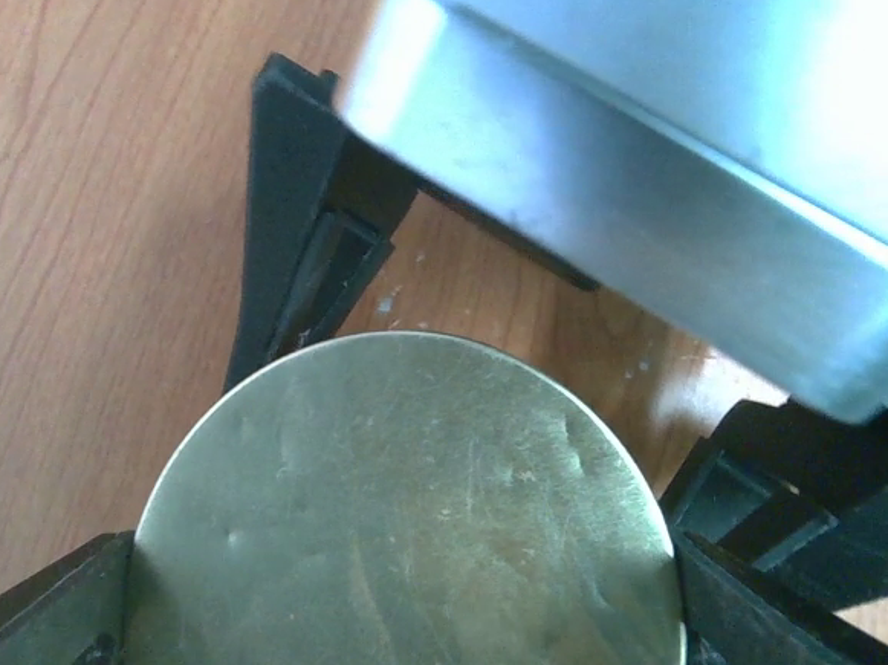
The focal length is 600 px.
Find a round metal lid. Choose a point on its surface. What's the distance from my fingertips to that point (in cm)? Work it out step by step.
Where the fingertips would meet: pixel (397, 571), depth ~ 9.5 cm
Round metal lid: pixel (401, 528), depth ~ 8.9 cm
Ahead = object depth - fingertip depth = 8.9 - 9.5 = -0.6 cm
Right of the fingertips ~ 0.0 cm
Down from the fingertips ~ -0.9 cm
Total distance = sqrt(ahead**2 + right**2 + down**2) = sqrt((-0.6)**2 + 0.0**2 + (-0.9)**2) = 1.1 cm
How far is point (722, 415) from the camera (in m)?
0.161
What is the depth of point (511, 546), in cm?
8.7
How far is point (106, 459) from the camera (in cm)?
15.9
